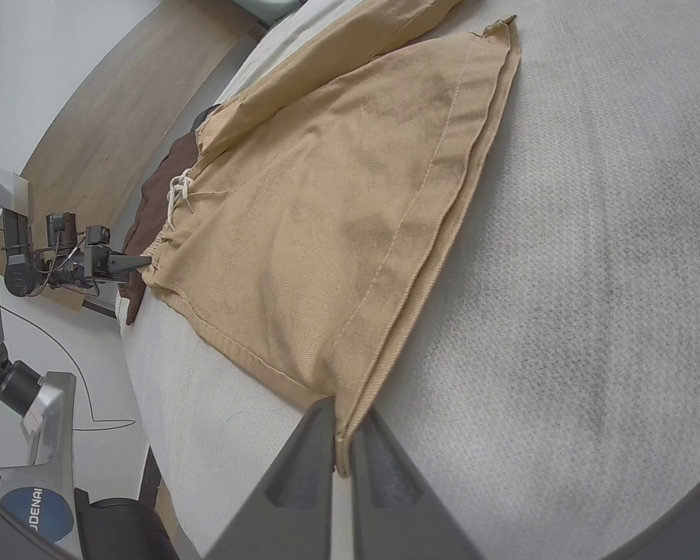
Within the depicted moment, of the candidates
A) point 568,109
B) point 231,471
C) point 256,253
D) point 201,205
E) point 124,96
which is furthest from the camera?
point 124,96

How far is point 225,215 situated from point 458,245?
0.205 meters

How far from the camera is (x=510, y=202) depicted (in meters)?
0.091

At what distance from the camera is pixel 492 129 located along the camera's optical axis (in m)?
0.097

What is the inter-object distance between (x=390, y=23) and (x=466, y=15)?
0.189 feet

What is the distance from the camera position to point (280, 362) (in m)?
0.131

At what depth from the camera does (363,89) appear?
17.0 centimetres

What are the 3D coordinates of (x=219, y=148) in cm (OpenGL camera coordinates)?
(-16.3, 16.3, -29.9)

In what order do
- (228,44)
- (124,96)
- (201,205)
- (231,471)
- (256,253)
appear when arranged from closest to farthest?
(231,471), (256,253), (201,205), (124,96), (228,44)

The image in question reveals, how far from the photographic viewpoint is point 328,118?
0.189m

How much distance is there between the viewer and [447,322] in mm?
93

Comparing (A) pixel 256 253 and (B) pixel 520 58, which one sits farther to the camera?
(A) pixel 256 253

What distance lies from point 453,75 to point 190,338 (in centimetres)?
28.5

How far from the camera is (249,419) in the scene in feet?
0.467

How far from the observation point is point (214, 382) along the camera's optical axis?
0.591 ft

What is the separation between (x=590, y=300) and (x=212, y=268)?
0.237 metres

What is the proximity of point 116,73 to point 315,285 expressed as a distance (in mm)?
1231

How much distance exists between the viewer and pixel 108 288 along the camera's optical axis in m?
0.779

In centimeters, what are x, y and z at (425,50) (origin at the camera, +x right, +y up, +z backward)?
(4.9, 14.3, -13.6)

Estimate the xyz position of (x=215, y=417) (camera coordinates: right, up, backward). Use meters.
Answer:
(-0.090, -0.095, -0.165)

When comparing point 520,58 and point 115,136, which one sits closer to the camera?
point 520,58

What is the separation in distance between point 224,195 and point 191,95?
100.0cm

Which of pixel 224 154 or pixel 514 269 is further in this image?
pixel 224 154
